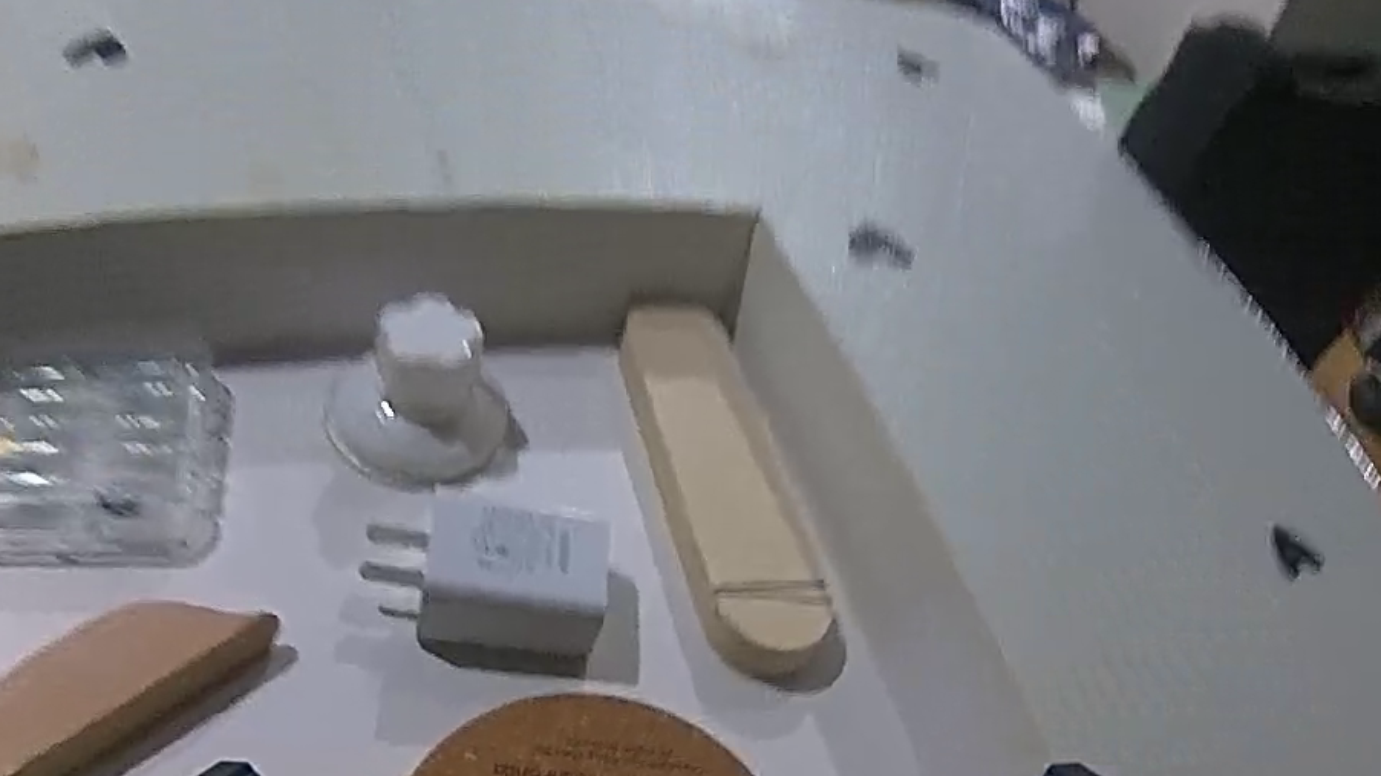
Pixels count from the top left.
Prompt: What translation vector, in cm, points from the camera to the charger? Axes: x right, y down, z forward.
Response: (-3.2, 1.8, 28.0)

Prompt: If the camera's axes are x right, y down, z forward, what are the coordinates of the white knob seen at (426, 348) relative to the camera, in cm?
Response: (-6.1, -4.4, 30.9)

